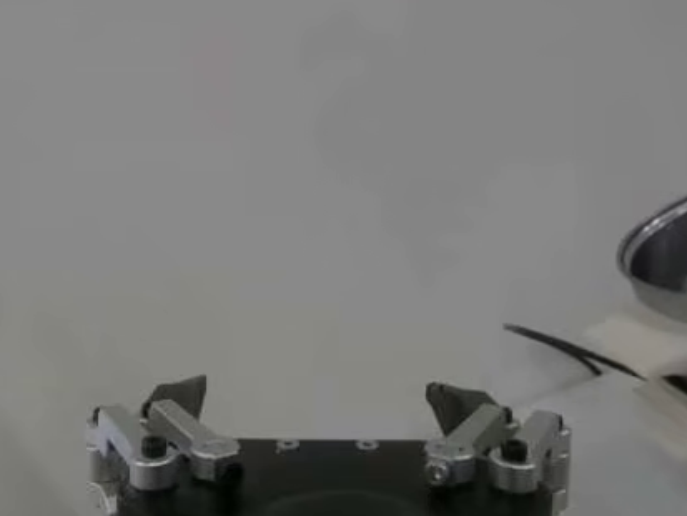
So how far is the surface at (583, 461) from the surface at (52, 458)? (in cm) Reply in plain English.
It comes to 61.8 cm.
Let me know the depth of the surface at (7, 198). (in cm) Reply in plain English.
Depth: 59.5 cm.
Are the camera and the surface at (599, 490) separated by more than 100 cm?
nope
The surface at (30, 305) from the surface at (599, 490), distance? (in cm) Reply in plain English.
approx 64.0 cm
